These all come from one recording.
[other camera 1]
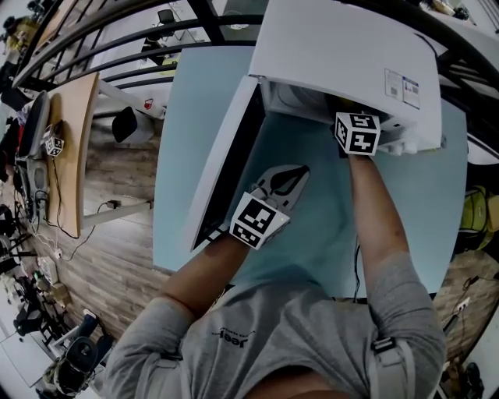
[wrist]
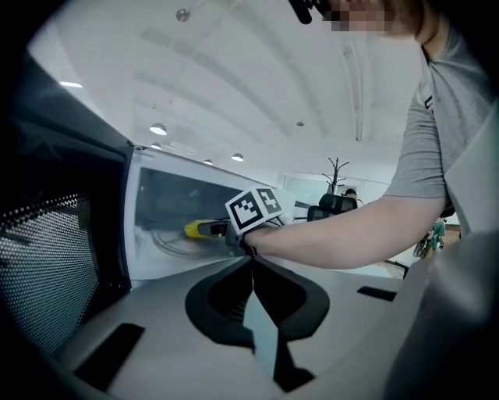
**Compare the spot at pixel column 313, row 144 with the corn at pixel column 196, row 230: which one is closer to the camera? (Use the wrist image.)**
corn at pixel column 196, row 230

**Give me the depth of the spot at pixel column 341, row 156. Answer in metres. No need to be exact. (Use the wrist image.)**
3.2

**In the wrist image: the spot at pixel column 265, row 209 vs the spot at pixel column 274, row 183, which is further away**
spot at pixel column 274, row 183

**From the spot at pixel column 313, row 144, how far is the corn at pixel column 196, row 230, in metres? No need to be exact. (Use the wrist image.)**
4.8

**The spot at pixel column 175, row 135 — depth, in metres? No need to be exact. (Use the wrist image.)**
4.7

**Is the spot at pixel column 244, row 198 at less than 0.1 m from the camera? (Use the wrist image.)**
No

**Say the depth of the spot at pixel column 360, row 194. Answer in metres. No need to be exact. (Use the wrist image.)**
3.9

